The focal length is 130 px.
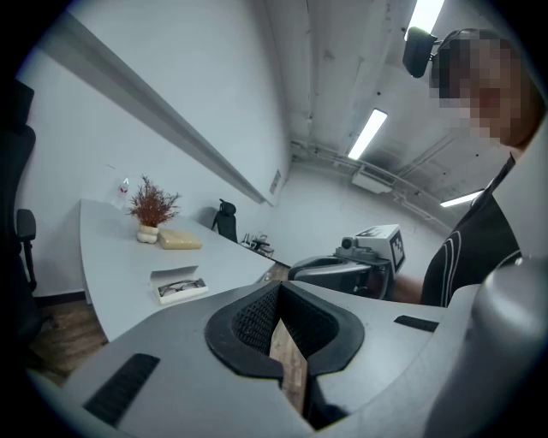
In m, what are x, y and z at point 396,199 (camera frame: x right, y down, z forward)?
(3.099, -0.477, 2.630)

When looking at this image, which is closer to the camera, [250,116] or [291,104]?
[250,116]

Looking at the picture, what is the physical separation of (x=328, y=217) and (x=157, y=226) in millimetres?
3383

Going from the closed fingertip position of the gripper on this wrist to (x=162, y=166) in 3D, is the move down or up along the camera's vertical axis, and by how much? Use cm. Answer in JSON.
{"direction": "up", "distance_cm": 45.6}

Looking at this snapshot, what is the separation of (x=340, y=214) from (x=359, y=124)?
2.14m

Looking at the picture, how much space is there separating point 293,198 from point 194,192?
8.657 ft

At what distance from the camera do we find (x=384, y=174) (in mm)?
2402

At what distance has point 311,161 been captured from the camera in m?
3.48

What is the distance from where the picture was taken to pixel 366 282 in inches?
5.31

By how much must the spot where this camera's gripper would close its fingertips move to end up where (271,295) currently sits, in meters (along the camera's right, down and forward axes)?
(-0.012, 0.008, -0.017)

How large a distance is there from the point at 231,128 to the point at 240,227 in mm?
1723

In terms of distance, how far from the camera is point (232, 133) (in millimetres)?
1159

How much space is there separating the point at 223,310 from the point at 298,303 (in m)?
0.05

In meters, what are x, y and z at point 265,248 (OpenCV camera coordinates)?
(-0.274, 0.694, 2.889)

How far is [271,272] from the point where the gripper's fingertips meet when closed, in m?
2.82

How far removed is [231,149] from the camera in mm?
1251

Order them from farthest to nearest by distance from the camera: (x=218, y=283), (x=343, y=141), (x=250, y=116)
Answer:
(x=343, y=141) → (x=250, y=116) → (x=218, y=283)

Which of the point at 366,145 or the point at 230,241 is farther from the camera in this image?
the point at 366,145

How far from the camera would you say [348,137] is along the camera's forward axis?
7.040 ft

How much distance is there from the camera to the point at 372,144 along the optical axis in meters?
2.17

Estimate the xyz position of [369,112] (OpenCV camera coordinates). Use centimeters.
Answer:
(152.2, -174.7, 150.0)

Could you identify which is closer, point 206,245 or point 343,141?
point 206,245

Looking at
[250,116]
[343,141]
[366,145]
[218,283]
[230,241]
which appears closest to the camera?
[218,283]

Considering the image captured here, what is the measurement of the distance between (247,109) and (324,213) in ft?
9.37

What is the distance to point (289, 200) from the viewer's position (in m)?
3.49

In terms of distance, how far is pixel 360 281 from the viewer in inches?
5.28

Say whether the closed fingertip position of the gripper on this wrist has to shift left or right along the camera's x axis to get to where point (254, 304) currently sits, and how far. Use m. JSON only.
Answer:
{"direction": "left", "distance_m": 0.022}
